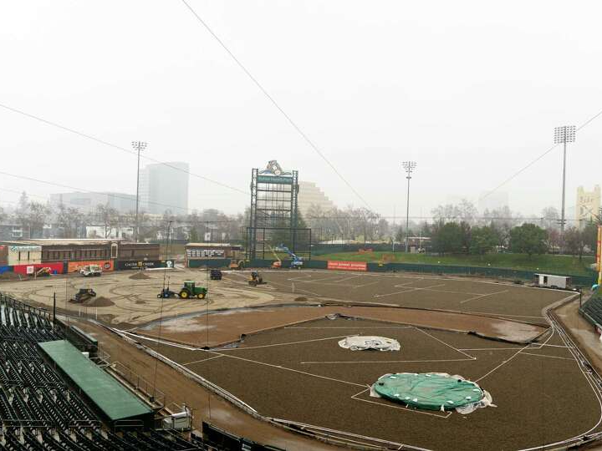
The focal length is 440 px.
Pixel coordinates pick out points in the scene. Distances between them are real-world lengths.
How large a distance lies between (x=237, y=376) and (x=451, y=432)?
10084 mm

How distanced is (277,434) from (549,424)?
32.1 feet

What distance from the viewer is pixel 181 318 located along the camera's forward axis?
112 ft

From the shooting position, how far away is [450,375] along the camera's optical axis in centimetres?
2052

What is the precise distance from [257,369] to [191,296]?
22944 millimetres

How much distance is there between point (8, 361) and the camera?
1850 cm

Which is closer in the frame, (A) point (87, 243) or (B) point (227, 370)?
(B) point (227, 370)

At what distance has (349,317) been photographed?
35.5 metres

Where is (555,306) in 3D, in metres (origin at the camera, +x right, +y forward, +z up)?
(24.88, 41.84, -7.99)

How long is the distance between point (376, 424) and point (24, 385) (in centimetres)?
1258

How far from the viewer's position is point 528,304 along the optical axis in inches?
1681

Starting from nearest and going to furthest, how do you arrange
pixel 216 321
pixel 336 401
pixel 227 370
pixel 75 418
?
pixel 75 418 → pixel 336 401 → pixel 227 370 → pixel 216 321

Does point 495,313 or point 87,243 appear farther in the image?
point 87,243

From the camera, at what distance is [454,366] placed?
22.3 meters

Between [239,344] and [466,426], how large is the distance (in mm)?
15022

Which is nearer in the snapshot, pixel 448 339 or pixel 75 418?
pixel 75 418

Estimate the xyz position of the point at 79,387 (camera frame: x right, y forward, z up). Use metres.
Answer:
(-8.12, 16.68, -5.95)

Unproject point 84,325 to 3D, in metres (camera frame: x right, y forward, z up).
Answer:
(-14.99, 31.46, -6.95)

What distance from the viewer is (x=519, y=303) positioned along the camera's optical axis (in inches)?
1699

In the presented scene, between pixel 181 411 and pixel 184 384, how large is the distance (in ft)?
10.5

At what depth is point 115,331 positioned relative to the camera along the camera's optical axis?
29.7m

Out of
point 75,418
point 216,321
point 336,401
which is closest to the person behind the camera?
point 75,418

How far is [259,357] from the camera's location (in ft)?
78.5
